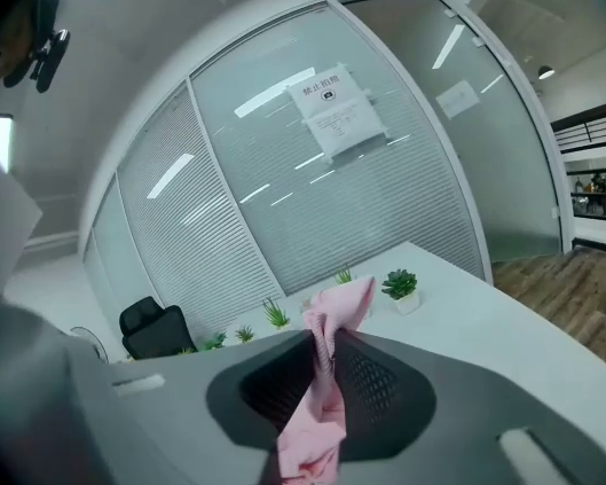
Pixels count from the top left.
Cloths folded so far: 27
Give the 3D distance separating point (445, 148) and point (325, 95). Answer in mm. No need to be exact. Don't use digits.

six hundred forty-three millimetres

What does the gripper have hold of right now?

It is holding a crumpled piece of pink cloth.

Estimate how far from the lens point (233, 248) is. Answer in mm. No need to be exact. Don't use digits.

nine hundred sixty-eight millimetres

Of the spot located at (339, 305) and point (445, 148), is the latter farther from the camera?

yes

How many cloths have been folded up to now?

27 cloths

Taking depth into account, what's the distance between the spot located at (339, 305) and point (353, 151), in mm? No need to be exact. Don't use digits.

eight hundred eighteen millimetres

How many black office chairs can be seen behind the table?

Just one.

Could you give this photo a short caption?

A gripper lifts a pink cloth beside a white table with small potted plants in a glass-walled office.

